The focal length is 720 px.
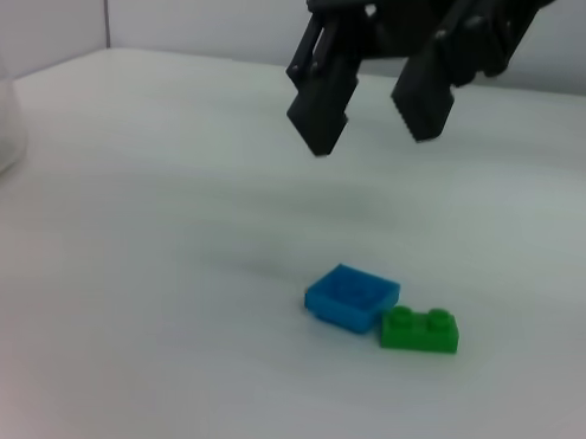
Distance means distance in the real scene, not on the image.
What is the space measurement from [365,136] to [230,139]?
0.10 m

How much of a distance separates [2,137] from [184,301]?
0.639 feet

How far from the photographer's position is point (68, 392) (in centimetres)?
26.5

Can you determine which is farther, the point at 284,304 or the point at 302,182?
the point at 302,182

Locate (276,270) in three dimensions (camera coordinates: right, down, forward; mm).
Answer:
(-8, 25, 355)

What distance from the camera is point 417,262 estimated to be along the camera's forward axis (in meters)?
0.37

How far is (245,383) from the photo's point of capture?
273 millimetres

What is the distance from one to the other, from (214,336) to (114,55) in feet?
1.81

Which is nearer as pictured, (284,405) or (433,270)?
(284,405)

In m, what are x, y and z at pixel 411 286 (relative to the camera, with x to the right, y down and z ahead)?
(0.057, 0.033, 0.346)

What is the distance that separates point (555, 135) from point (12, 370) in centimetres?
45.9

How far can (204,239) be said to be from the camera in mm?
383

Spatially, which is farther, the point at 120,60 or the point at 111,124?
the point at 120,60

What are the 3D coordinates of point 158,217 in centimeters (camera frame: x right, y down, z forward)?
(-7.6, -0.1, 40.7)

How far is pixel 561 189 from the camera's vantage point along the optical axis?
474mm

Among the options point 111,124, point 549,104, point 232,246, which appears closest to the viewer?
point 232,246

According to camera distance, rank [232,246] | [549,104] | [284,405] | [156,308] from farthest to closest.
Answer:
[549,104]
[232,246]
[156,308]
[284,405]

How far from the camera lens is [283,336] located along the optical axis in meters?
0.30

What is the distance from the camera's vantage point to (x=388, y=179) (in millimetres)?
478

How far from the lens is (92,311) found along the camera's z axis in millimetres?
314

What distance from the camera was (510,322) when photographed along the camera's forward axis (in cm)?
32.2

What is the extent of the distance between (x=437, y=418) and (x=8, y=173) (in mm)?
318

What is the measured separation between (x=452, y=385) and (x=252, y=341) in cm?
8.2
